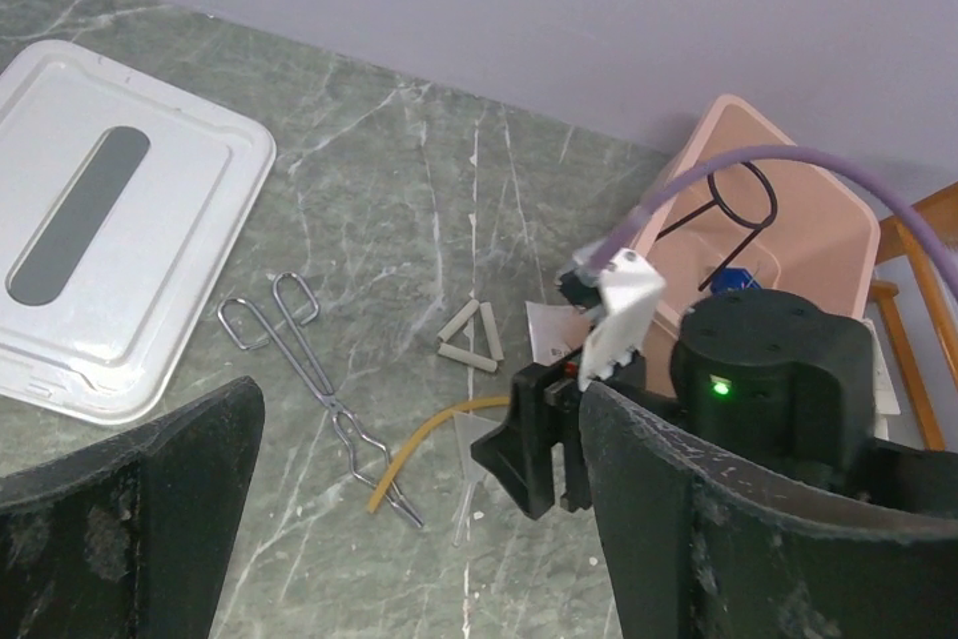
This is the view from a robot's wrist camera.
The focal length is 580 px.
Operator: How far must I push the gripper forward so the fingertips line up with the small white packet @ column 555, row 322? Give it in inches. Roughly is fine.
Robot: roughly 11 in
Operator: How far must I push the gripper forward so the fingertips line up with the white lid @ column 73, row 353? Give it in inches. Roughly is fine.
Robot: roughly 6 in
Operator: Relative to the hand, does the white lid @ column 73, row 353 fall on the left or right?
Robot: left
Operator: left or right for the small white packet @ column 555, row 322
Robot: right
